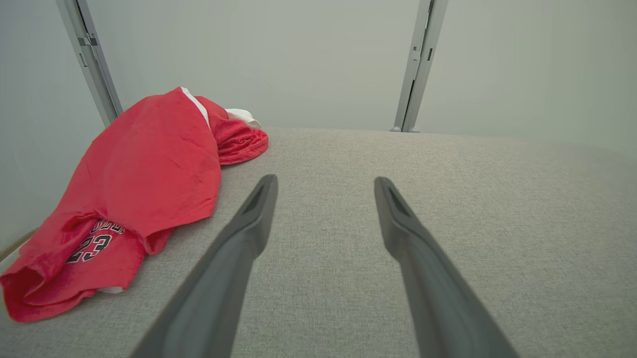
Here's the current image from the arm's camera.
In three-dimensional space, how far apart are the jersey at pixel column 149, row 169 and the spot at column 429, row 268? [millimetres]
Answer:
The Euclidean distance from the jersey at pixel column 149, row 169 to the spot at column 429, row 268 measures 306 mm.
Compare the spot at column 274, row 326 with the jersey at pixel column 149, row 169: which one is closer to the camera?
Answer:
In the comparison between the spot at column 274, row 326 and the jersey at pixel column 149, row 169, the closer to the camera is the spot at column 274, row 326.
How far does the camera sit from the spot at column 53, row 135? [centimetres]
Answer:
In this image, the depth of the spot at column 53, row 135 is roughly 56 cm.
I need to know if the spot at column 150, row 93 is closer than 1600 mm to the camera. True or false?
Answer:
true
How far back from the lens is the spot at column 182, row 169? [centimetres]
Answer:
The depth of the spot at column 182, row 169 is 28 cm.
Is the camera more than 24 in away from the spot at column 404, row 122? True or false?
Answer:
true
